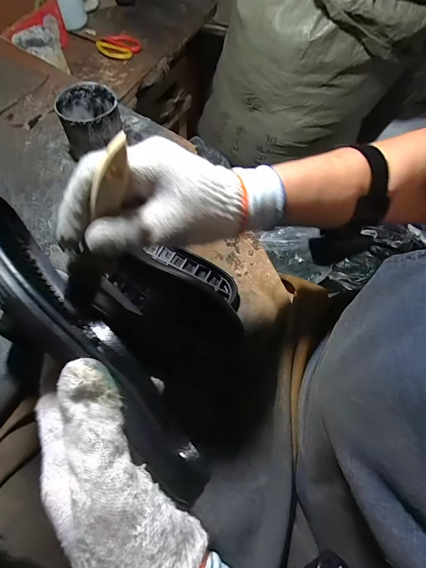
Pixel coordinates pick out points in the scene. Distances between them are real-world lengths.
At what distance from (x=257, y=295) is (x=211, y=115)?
0.881 meters

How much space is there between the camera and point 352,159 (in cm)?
28.3

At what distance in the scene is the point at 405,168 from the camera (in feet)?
0.939

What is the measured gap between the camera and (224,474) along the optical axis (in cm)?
35.4

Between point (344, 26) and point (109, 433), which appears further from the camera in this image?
point (344, 26)

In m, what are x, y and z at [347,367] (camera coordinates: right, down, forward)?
(0.100, 0.062, 0.229)

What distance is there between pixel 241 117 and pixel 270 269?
676 millimetres

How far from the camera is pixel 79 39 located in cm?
80.2

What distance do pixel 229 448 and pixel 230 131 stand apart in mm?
958

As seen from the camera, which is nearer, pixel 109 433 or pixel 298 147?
pixel 109 433

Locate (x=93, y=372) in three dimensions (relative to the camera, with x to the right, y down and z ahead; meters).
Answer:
(-0.064, 0.048, 0.164)

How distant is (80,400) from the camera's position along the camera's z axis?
16.0cm

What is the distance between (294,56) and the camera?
72.4 centimetres

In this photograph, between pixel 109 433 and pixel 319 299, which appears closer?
pixel 109 433

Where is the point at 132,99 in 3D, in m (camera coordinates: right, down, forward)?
(-0.185, -0.425, 0.706)

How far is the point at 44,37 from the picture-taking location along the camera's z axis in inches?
26.76

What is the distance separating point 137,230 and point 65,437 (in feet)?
0.429

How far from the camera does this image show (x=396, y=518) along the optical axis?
15.9 centimetres

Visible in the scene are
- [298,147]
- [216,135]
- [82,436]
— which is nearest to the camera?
[82,436]

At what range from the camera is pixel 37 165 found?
1.728 ft

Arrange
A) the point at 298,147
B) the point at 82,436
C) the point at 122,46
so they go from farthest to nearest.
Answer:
the point at 298,147, the point at 122,46, the point at 82,436

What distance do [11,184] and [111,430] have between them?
0.509m

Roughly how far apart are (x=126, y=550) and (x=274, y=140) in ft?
3.300
